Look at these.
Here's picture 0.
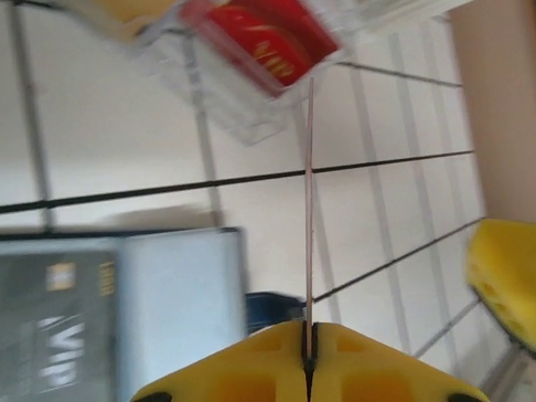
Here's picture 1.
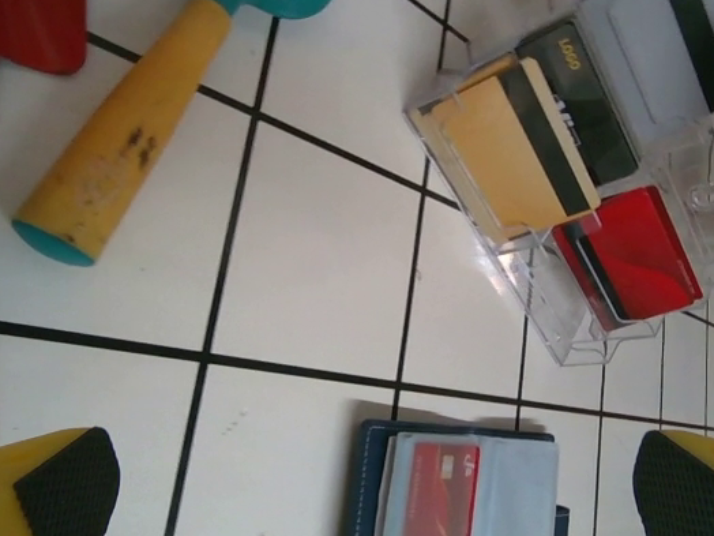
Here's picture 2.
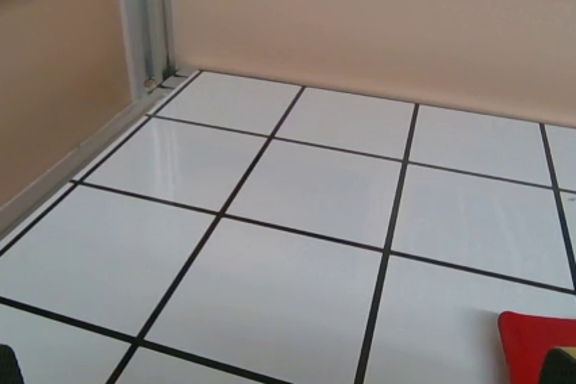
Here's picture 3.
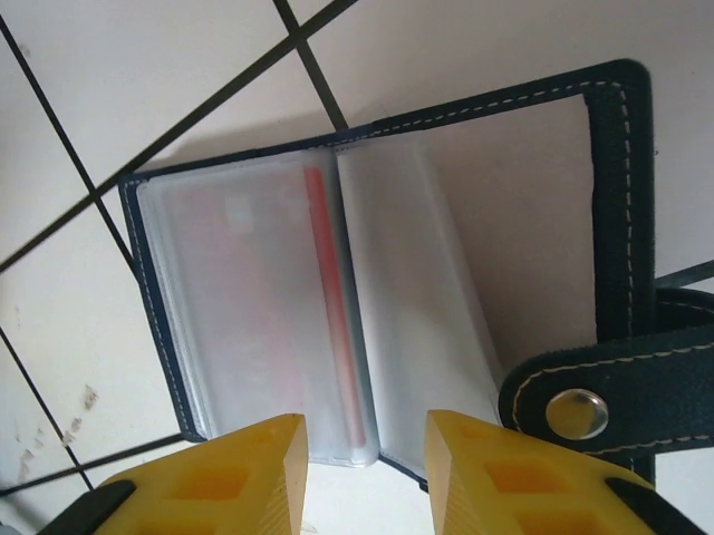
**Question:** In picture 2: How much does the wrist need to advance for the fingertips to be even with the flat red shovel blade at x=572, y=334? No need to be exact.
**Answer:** 0.11 metres

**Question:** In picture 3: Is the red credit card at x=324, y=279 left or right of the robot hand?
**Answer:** left

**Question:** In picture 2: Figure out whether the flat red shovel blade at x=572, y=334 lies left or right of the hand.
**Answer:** right

